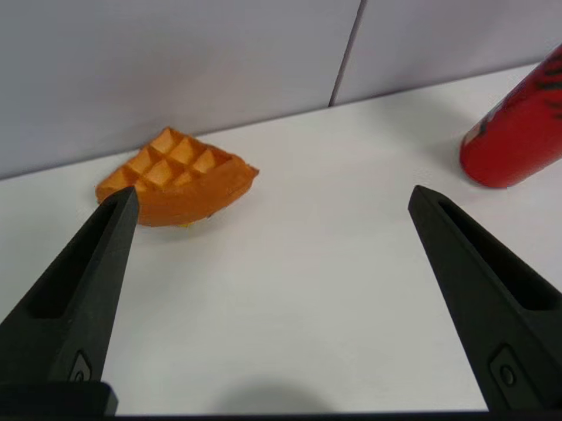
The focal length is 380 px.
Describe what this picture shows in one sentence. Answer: An open dark gripper is held over a white surface with a waffle-patterned, bread-like item on the left and a red object with dark markings at the right edge.
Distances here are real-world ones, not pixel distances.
what is distance between the point at <372, 255> and the point at <22, 166> Answer: Roughly 30.0 cm
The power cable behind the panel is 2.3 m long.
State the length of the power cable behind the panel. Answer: The power cable behind the panel is 2.3 m long.
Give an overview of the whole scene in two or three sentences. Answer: A wrist or hand-held gripper camera looks down at a white surface that meets a pale panelled backing with a dark seam. A golden-brown item with a waffle-like grid lies near the left finger, and a rounded red object with dark markings is partly in view at the upper right. The two dark gripper fingers are spread apart.
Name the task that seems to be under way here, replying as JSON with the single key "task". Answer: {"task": "possibly picking up an item from the white surface with the gripper"}
Work out how far the point at <516, 33> is from the triangle bread seen at <180, 178>. Answer: Roughly 31.0 cm
